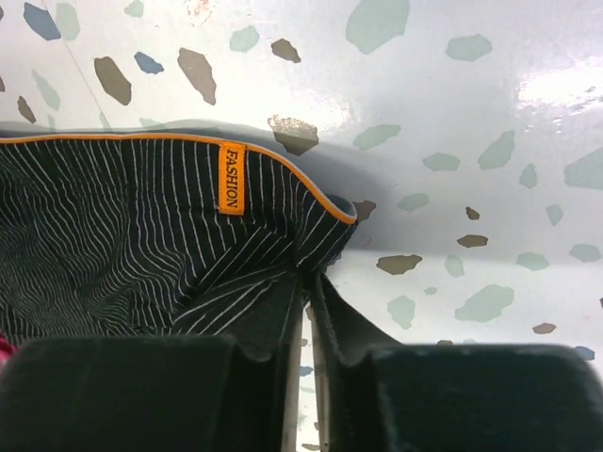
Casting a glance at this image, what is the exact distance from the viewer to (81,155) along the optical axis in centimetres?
16.8

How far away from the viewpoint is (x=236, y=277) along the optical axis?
16.7 cm

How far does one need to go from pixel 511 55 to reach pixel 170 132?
125 millimetres

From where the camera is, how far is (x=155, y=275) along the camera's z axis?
0.19 metres

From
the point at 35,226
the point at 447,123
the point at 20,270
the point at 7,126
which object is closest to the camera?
the point at 447,123

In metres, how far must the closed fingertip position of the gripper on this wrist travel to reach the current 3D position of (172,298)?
0.08

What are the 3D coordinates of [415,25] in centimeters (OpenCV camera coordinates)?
(3.0, -5.8, 10.4)

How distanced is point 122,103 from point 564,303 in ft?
0.64

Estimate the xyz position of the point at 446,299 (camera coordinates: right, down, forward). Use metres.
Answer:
(0.060, 0.030, 0.161)

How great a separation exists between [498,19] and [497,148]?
0.04 m

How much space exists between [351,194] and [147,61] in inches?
3.60

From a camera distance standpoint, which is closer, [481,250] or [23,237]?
[481,250]

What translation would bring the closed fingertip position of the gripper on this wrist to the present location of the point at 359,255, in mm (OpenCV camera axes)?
(23, -8, 12)

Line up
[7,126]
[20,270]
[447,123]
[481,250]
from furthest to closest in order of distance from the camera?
[20,270], [7,126], [481,250], [447,123]

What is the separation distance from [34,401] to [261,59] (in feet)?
0.39

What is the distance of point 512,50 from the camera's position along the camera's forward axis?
0.329 feet

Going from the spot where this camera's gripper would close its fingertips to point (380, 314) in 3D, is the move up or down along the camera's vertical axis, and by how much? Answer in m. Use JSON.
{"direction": "down", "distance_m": 0.022}

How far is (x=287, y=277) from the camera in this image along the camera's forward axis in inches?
5.19

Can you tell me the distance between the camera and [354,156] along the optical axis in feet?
0.44

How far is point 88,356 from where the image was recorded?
33 mm

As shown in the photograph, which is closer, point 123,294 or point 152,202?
point 152,202

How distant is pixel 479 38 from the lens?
0.10 meters

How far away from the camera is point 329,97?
0.12 m

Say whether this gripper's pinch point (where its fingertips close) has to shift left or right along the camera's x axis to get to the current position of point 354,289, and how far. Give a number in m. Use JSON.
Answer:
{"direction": "right", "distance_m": 0.023}

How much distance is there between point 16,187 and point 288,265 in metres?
0.16

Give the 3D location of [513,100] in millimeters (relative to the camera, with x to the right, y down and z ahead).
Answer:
(60, -38, 107)

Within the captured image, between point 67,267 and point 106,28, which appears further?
point 67,267
